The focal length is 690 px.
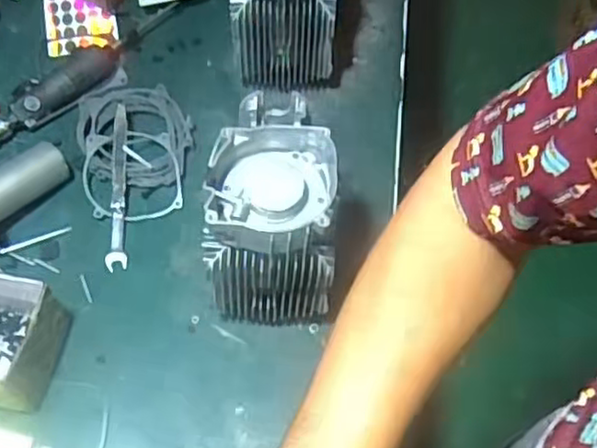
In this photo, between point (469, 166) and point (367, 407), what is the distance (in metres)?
0.14

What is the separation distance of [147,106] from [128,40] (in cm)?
11.6

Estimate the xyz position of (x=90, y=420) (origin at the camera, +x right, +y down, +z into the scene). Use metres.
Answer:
(-0.208, 0.196, 0.685)

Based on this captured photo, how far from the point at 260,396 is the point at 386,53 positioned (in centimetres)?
50.9

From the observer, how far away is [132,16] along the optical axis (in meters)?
0.94

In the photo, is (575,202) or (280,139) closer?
(575,202)

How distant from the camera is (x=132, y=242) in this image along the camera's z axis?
786 millimetres

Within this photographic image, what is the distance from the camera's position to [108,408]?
0.69 m

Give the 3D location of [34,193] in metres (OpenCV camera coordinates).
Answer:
(-0.308, -0.035, 0.790)

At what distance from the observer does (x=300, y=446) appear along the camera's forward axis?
39.6cm

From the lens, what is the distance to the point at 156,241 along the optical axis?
791 millimetres

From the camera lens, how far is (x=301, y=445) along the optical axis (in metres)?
0.40

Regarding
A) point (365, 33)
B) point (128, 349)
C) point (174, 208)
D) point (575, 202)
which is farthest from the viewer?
point (365, 33)

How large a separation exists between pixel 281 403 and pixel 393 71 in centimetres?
49.3

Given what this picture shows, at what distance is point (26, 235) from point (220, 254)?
0.963ft

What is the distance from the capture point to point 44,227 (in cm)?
79.4

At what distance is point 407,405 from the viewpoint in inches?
15.10

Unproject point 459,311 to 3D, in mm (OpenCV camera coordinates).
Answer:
(89, 48, 387)

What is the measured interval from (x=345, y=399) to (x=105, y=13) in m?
0.75

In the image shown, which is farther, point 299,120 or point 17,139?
point 17,139

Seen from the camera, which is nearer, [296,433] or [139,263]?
[296,433]

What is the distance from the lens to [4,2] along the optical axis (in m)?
0.95

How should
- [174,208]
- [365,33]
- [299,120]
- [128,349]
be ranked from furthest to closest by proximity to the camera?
[365,33], [174,208], [128,349], [299,120]
